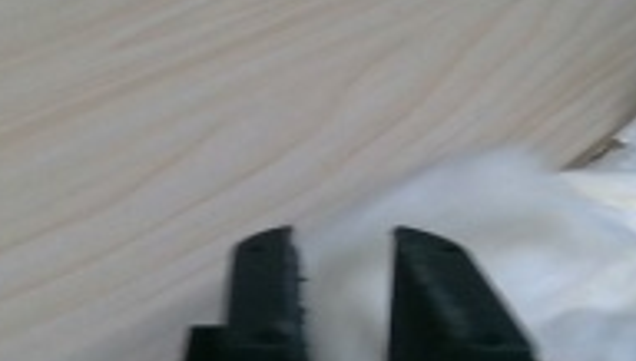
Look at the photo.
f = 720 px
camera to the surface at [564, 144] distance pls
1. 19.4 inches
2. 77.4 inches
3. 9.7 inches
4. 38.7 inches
3. 9.7 inches
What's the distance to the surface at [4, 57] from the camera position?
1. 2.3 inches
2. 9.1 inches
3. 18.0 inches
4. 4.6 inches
2. 9.1 inches
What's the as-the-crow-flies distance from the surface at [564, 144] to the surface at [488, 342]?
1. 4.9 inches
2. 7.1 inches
2. 7.1 inches
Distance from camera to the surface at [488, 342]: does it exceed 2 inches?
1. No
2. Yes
2. Yes
